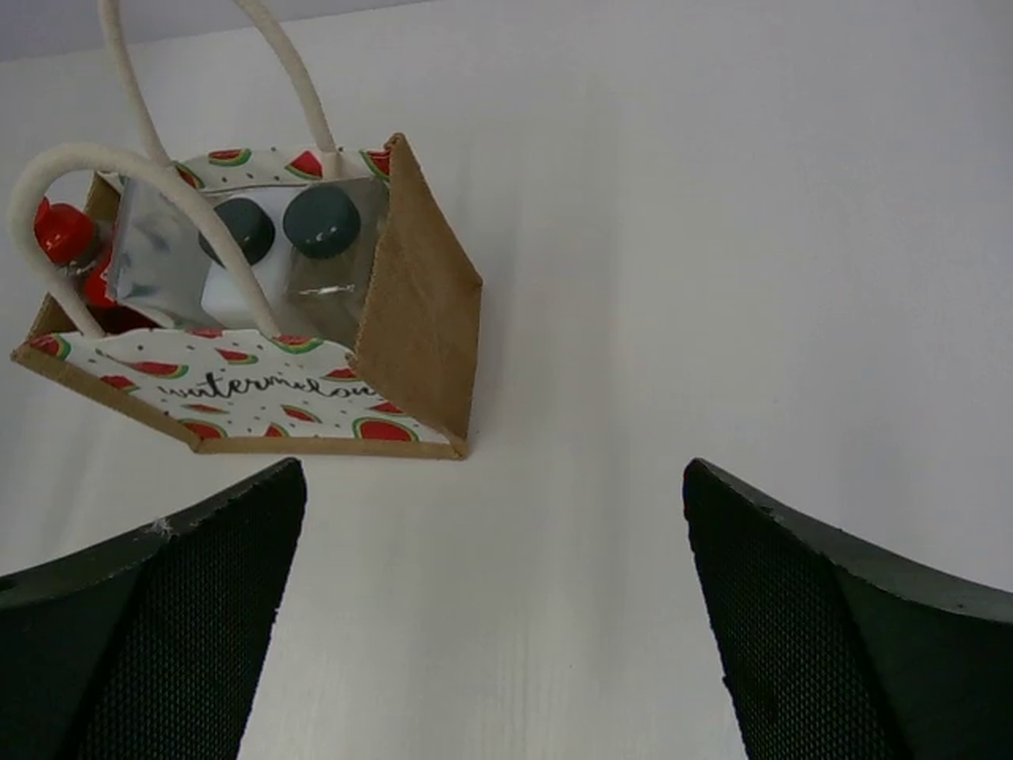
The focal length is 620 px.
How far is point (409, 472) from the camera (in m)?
0.426
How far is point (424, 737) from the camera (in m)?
0.363
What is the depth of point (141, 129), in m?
0.353
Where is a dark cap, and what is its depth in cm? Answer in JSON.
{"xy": [322, 222], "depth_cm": 29.2}
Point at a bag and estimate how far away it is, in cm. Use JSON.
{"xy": [238, 391], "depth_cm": 36.9}
